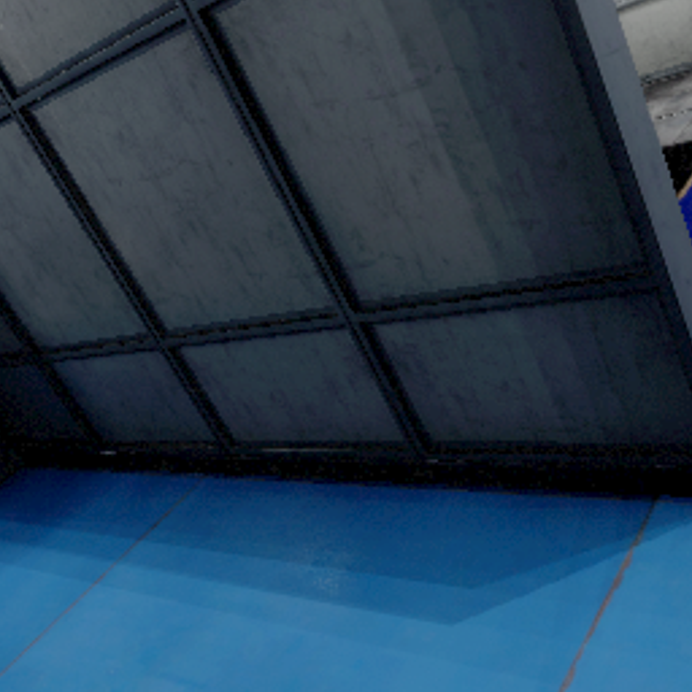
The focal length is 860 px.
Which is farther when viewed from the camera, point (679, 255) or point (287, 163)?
point (287, 163)

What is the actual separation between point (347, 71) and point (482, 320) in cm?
144

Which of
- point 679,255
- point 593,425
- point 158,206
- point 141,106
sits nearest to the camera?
point 679,255

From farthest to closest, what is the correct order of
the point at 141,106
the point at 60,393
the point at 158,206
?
1. the point at 60,393
2. the point at 158,206
3. the point at 141,106

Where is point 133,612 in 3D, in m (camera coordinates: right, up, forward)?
(-1.40, -1.79, 5.94)

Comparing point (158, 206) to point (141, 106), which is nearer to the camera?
point (141, 106)

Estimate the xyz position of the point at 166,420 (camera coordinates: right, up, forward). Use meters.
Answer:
(-1.46, -0.62, 7.32)

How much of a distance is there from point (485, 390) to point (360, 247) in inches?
42.1

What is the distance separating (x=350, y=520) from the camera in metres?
5.67

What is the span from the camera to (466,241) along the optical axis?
4330 millimetres

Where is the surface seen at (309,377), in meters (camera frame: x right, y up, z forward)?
(-0.22, -0.21, 5.79)

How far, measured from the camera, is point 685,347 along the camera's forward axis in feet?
12.6

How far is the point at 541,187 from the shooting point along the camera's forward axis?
3.89m

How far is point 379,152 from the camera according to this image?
4.33m

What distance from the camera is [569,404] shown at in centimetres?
454

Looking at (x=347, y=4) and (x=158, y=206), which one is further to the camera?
(x=158, y=206)

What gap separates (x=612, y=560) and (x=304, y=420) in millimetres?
2558

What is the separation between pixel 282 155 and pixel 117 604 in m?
3.38

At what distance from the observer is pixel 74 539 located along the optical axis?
292 inches

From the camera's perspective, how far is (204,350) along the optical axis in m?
6.35

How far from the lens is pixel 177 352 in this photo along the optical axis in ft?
21.6

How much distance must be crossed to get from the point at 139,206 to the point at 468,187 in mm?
2565

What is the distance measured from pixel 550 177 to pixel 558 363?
1057 mm
